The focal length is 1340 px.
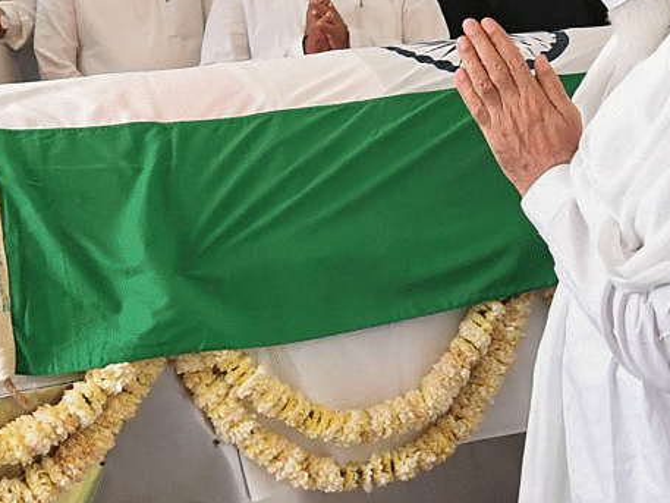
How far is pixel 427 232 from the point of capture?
9.92 feet

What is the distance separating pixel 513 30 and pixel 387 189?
1513 millimetres

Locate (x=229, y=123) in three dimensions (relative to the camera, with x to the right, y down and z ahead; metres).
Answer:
(-0.23, -0.27, 2.86)

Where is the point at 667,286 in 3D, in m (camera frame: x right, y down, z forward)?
(0.45, 0.05, 1.82)

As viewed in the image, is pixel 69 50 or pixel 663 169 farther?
pixel 69 50

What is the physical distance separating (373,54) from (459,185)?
37 cm

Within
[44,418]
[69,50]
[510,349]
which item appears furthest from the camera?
[69,50]

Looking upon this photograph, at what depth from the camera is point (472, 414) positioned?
10.1 ft

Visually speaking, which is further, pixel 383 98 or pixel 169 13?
pixel 169 13

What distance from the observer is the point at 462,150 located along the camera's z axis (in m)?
3.09

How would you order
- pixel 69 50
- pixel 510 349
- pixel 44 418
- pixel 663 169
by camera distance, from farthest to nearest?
pixel 69 50 > pixel 510 349 > pixel 44 418 > pixel 663 169

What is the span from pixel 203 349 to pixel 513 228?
0.81 m

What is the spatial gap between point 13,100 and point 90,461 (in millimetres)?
754

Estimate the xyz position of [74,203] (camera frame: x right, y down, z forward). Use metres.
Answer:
(-0.53, -0.10, 2.70)

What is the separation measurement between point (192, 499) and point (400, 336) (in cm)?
59

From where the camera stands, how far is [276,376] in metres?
2.89

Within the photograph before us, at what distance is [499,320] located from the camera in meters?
3.11

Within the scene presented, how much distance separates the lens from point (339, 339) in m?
2.96

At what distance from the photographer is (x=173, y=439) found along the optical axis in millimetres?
2823

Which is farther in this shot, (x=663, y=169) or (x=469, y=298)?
(x=469, y=298)

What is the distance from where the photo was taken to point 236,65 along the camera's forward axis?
3.04m

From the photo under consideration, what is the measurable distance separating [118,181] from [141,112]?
6.7 inches

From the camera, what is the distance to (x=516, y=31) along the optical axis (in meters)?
4.27
